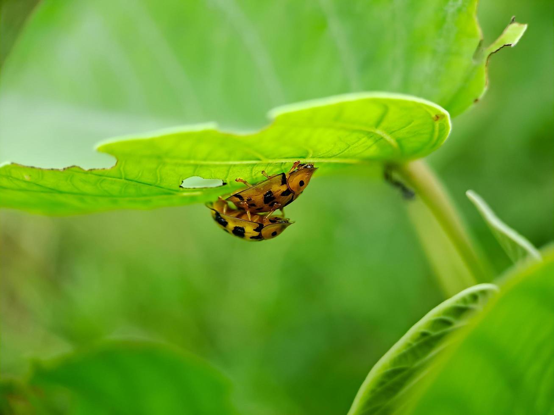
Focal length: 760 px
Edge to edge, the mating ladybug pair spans 1.0 centimetres.
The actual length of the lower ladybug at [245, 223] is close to 1.2 centimetres.
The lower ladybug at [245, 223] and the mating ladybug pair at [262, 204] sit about 0.5 centimetres from each other.
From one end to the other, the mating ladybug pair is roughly 1.6 centimetres.
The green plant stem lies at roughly 10.7 centimetres from the camera.
